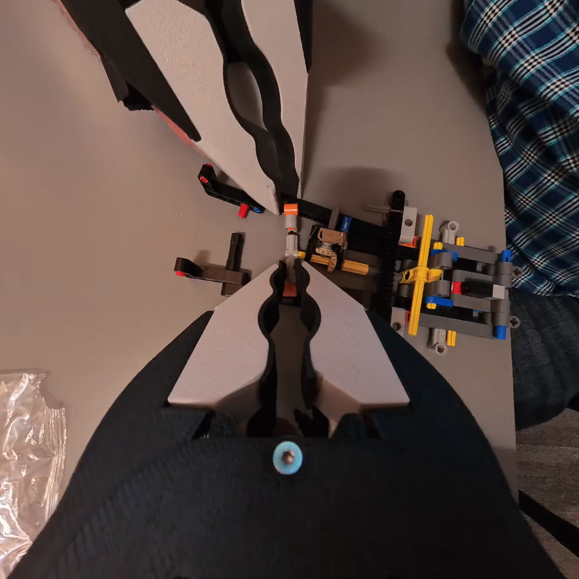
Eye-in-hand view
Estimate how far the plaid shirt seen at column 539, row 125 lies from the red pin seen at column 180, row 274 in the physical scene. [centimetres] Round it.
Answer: 23
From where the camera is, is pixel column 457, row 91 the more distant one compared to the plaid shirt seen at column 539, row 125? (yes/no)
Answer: Yes.
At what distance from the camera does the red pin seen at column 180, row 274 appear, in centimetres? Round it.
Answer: 14
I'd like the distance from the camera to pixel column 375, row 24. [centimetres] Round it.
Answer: 19
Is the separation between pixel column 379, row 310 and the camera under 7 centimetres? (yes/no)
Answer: No.
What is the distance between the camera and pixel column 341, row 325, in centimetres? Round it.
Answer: 9
